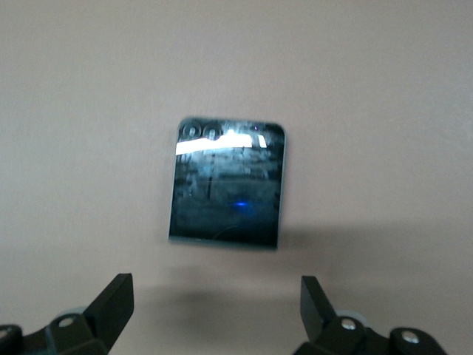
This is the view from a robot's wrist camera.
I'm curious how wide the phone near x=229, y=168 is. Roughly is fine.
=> Just about 7 centimeters.
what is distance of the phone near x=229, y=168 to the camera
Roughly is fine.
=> Approximately 19 centimeters.
